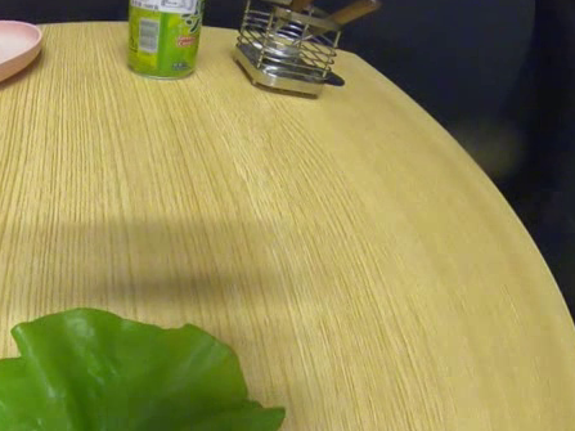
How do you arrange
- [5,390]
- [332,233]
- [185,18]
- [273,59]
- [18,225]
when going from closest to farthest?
1. [5,390]
2. [18,225]
3. [332,233]
4. [185,18]
5. [273,59]

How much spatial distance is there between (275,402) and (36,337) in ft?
0.37

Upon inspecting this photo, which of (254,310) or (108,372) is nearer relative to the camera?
(108,372)

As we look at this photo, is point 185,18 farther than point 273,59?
No

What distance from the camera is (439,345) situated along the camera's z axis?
23.5 centimetres

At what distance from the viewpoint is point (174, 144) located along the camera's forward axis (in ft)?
0.92

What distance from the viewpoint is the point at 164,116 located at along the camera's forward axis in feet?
1.00

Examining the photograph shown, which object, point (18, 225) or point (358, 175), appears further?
point (358, 175)

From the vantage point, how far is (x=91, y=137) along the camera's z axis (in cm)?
26.5

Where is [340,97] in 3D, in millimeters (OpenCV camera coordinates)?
(67, -144, 438)

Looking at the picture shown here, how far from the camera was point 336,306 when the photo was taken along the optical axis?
224mm

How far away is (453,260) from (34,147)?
0.30m

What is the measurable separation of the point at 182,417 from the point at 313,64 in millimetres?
390

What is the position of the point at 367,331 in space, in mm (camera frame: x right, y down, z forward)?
(46, 66, 221)

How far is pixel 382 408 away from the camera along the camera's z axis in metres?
0.19

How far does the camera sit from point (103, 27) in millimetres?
453

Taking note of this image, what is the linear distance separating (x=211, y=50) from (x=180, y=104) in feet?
0.52

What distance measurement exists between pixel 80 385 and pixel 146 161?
181 millimetres

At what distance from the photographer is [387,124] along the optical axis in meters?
0.42

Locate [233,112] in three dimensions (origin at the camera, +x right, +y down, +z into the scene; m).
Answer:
(-0.036, -0.096, 0.337)

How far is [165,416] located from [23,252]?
0.13 metres

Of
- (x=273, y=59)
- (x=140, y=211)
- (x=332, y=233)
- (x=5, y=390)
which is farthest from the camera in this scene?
(x=273, y=59)

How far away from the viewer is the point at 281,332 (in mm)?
200
